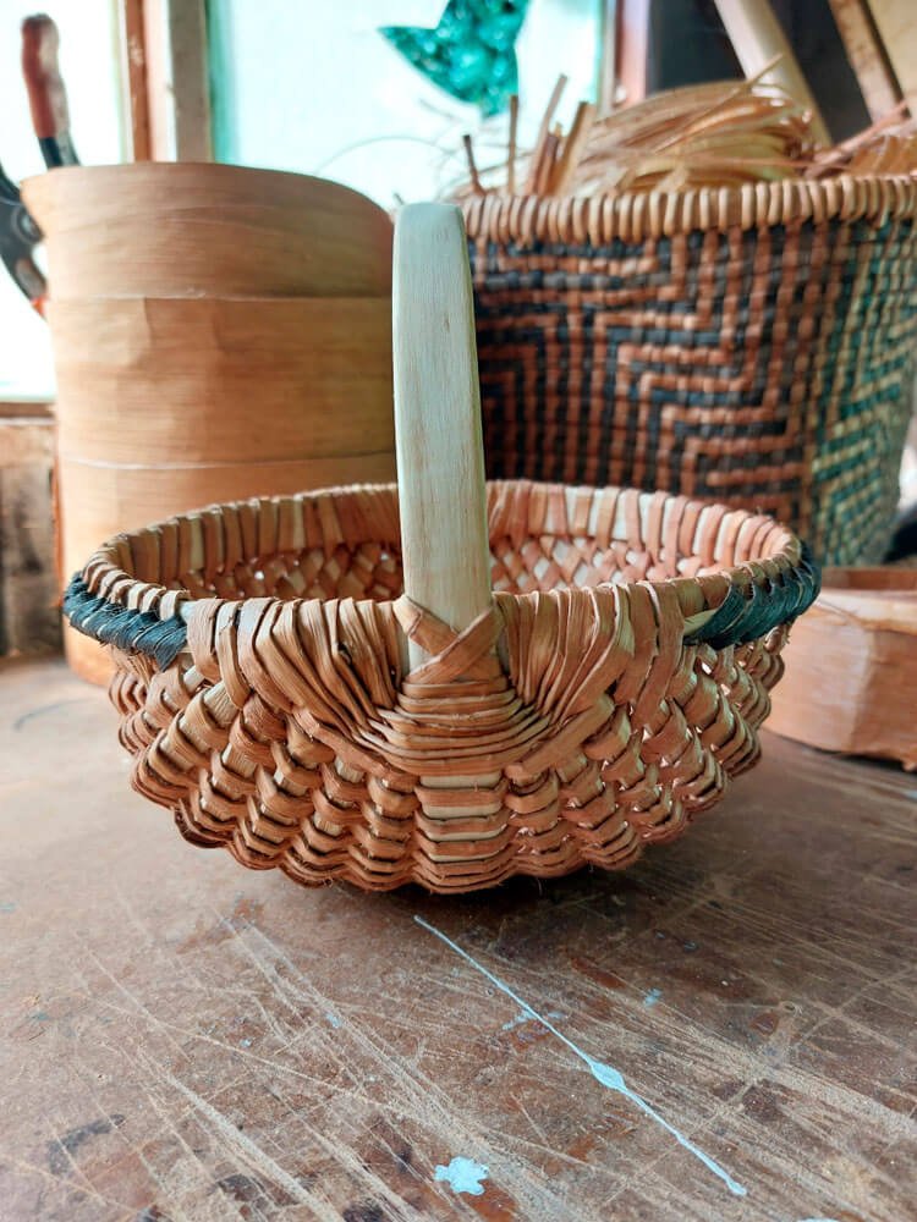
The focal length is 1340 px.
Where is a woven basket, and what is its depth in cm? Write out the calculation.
Position in the image: (450, 658)
Endpoints: (77, 627), (786, 633)
Size in pixels = √((786 − 77)² + (633 − 627)²) = 709 px
Actual size ≈ 21.1 cm
Distance = focal length × actual size / size in pixels = 1340 × 21.1 / 709 = 39.9 cm
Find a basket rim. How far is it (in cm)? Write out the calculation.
Position in the image: (699, 596)
Endpoints: (70, 584), (810, 554)
Size in pixels = √((810 − 70)² + (584 − 554)²) = 741 px
Actual size ≈ 23.8 cm
Distance = focal length × actual size / size in pixels = 1340 × 23.8 / 741 = 43.0 cm
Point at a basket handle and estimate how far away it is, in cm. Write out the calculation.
Position in the image: (437, 420)
Endpoints: (426, 204), (426, 659)
Size in pixels = 659 − 204 = 455 px
Actual size ≈ 12.6 cm
Distance = focal length × actual size / size in pixels = 1340 × 12.6 / 455 = 37.1 cm
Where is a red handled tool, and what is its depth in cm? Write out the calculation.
Position in the image: (47, 91)
Endpoints: (34, 16), (59, 164)
Size in pixels = √((59 − 34)² + (164 − 16)²) = 150 px
Actual size ≈ 8.3 cm
Distance = focal length × actual size / size in pixels = 1340 × 8.3 / 150 = 74.1 cm
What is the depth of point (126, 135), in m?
0.864
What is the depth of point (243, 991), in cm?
42.4
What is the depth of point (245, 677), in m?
0.379
